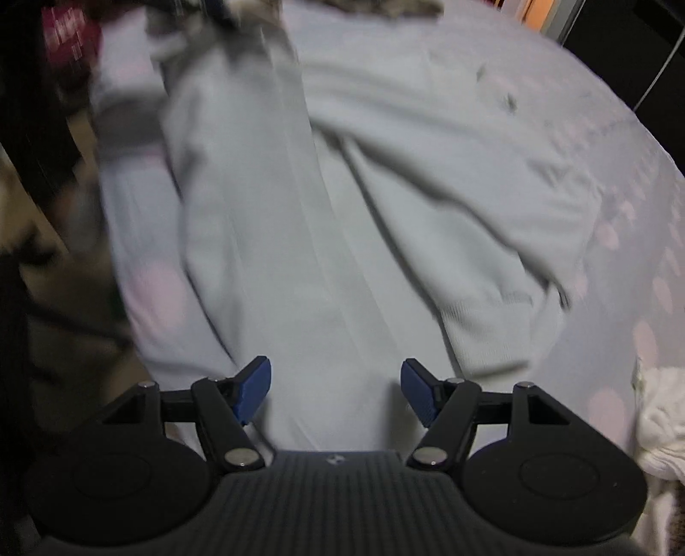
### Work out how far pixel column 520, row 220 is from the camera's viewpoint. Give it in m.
0.289 m

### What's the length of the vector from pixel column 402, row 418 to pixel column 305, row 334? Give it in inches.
3.7 in

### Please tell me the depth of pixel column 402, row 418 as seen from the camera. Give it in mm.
209 mm

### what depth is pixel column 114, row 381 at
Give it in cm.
72.8 cm

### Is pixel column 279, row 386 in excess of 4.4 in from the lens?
Yep

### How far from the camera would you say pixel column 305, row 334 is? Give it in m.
0.226 m

